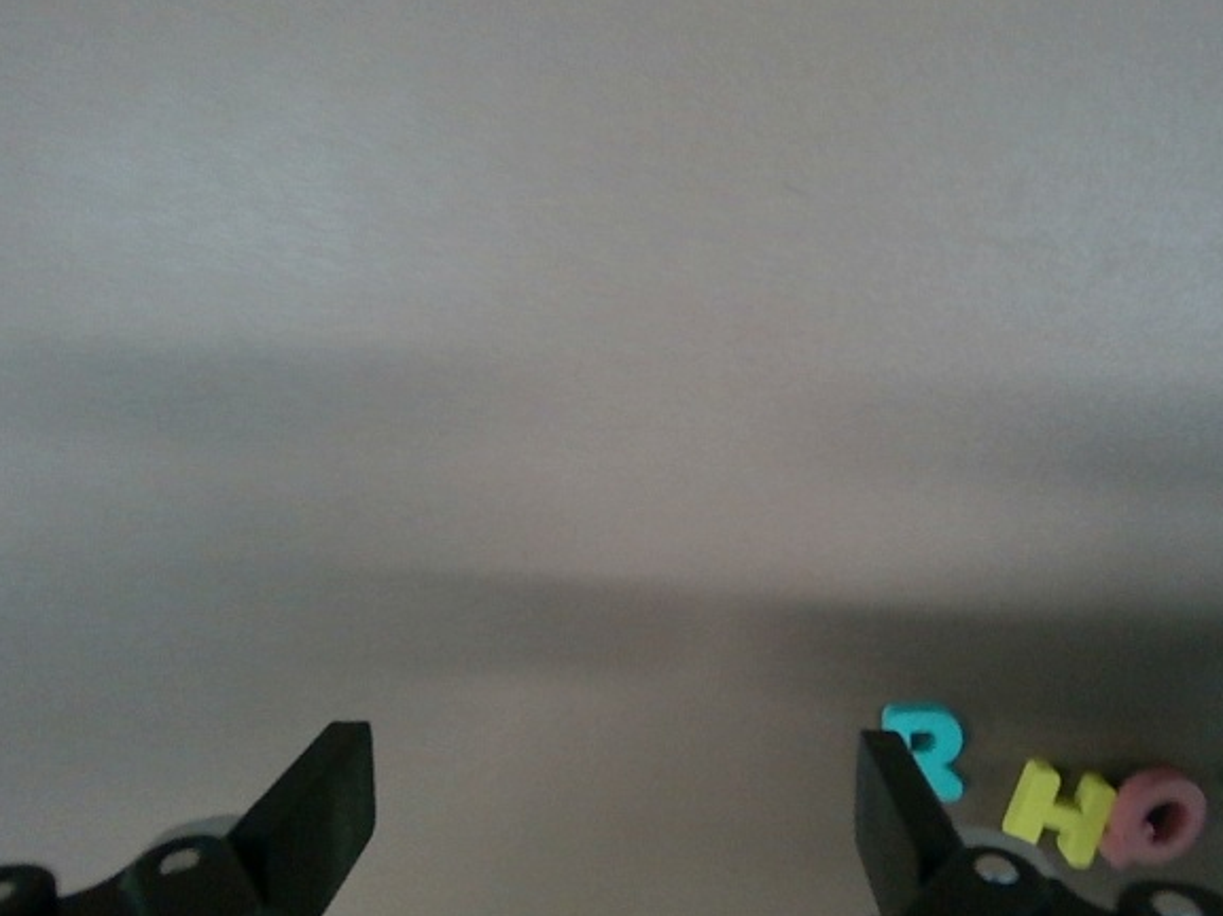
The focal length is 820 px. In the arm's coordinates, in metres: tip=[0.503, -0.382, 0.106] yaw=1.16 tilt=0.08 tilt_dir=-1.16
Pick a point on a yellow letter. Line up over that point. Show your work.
Yellow letter: pixel (1077, 821)
Spot straight below the gripper: (656, 590)
Gap right in the picture ≈ 0.143 m
Gap up in the picture ≈ -0.080 m
Picture right, in the arm's axes = (cos(yaw), sin(yaw)) = (cos(1.16), sin(1.16)) = (0.399, 0.917)
Picture up, in the arm's axes = (-sin(yaw), cos(yaw)) = (-0.917, 0.399)
Move = gap right × picture right + gap up × picture up = 0.143 × (0.399, 0.917) + (-0.080) × (-0.917, 0.399) = (0.130, 0.099) m
New position = tip + move = (0.503, -0.382) + (0.130, 0.099) = (0.633, -0.283) m
Distance to move = √(0.130² + 0.099²) = 0.163 m
Lined up already (within 0.02 m)? 0.163 ≥ 0.02, so no
